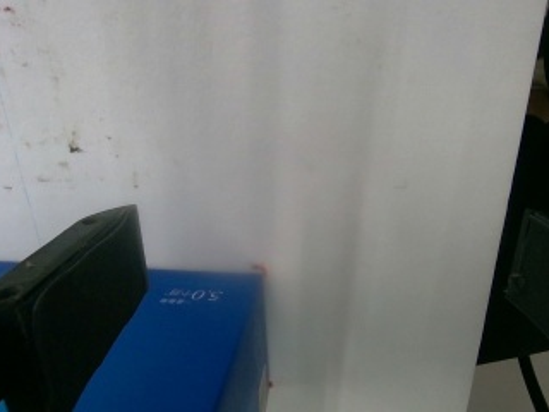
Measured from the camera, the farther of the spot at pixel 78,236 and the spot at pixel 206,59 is the spot at pixel 206,59.
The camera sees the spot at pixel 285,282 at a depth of 24.0 centimeters.
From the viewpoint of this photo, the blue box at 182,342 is 18.3 centimeters away.
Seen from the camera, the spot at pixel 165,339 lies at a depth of 18.6 centimeters.
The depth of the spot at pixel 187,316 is 20.0 centimeters.
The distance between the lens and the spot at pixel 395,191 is 21.1 centimeters.
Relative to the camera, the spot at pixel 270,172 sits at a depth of 21.7 centimeters.
